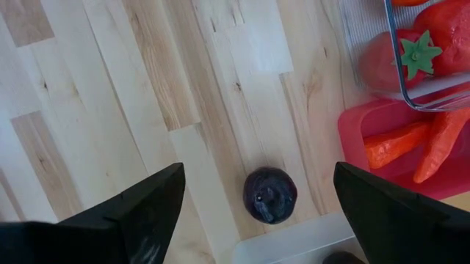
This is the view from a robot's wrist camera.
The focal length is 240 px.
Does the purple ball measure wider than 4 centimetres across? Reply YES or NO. YES
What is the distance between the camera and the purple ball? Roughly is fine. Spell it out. twenty-seven centimetres
